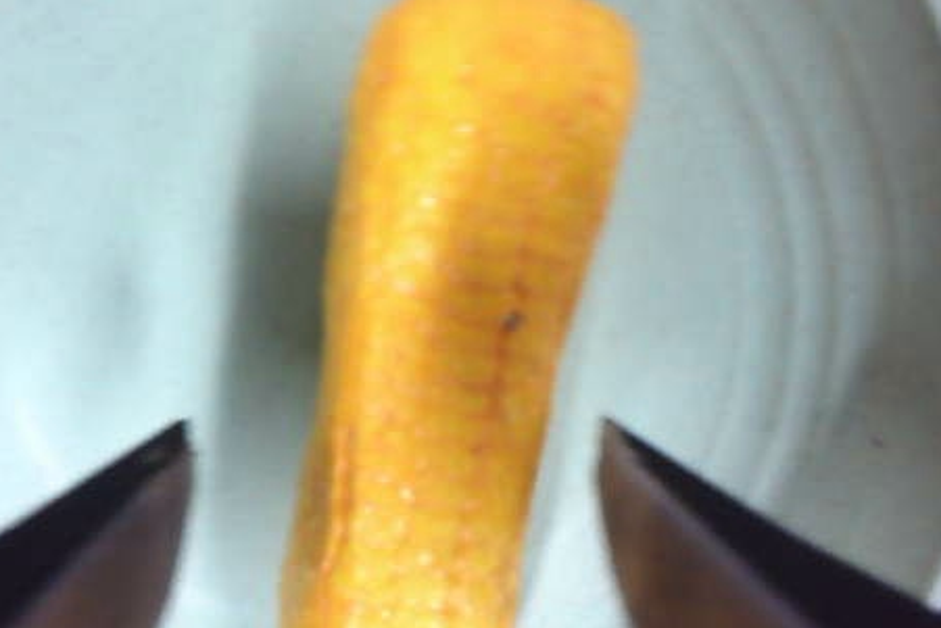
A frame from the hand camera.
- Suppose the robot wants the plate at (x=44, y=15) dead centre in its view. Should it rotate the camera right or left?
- Left.
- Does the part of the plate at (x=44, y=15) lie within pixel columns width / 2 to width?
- No.
